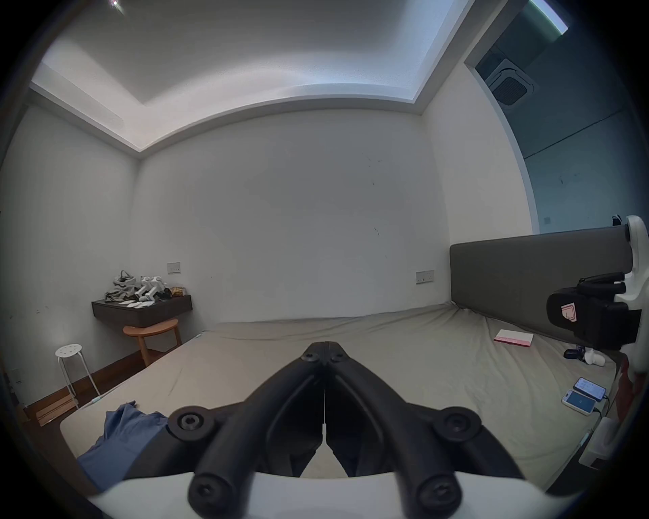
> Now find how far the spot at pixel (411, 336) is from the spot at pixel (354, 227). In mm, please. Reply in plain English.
Around 864 millimeters.
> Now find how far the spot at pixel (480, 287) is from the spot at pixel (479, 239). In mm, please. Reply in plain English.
Around 347 millimeters.
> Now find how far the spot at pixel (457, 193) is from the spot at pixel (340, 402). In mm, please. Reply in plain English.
Around 1697 millimeters.
